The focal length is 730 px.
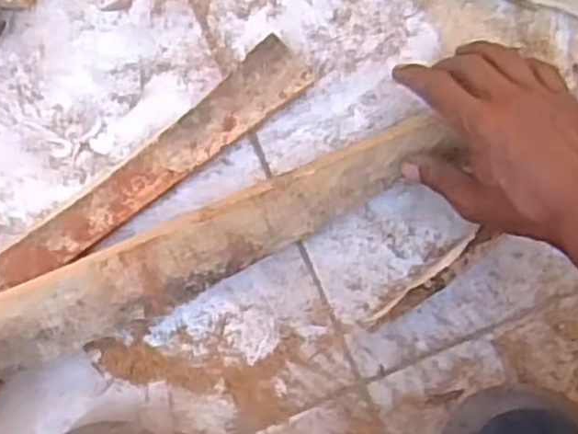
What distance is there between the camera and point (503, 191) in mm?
431

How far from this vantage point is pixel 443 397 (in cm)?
52.6

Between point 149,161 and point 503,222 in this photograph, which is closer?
point 503,222

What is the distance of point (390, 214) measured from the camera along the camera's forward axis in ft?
1.730

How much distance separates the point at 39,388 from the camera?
0.521 meters

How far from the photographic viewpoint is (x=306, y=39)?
20.95 inches

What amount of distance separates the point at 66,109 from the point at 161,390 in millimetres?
217

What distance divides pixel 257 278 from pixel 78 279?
0.127m

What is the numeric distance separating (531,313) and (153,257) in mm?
271

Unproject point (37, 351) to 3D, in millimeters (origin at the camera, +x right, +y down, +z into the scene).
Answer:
(-172, 92, 491)

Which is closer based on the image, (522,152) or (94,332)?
(522,152)

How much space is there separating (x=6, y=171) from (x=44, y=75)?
0.076 meters

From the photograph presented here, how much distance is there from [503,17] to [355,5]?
0.350ft

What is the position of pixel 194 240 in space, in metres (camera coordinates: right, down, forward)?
(-0.063, 0.016, 0.485)

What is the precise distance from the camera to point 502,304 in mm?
530

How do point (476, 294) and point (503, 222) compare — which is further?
point (476, 294)

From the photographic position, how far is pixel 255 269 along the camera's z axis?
529mm

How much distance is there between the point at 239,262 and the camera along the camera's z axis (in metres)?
0.501

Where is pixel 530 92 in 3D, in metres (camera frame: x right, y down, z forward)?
(0.145, -0.075, 0.445)

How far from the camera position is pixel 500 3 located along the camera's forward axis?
0.535 metres

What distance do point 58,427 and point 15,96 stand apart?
24.5 centimetres
